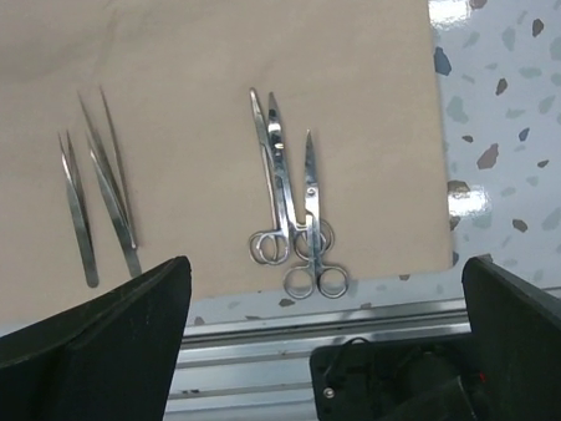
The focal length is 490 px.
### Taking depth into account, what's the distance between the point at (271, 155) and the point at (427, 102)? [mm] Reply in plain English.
The distance separating the point at (271, 155) and the point at (427, 102) is roughly 126 mm.

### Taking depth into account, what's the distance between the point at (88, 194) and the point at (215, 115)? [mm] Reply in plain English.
The distance separating the point at (88, 194) and the point at (215, 115) is roughly 126 mm.

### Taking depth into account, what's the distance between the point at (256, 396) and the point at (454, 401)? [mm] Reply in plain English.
The distance separating the point at (256, 396) and the point at (454, 401) is roughly 202 mm.

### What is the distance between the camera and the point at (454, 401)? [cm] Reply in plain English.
Relative to the camera, the point at (454, 401) sits at a depth of 28.7 cm.

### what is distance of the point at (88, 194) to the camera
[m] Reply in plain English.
The z-distance from the camera to the point at (88, 194) is 0.418 m.

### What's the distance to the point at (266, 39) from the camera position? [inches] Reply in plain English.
In this image, the depth of the point at (266, 39) is roughly 14.6 in.

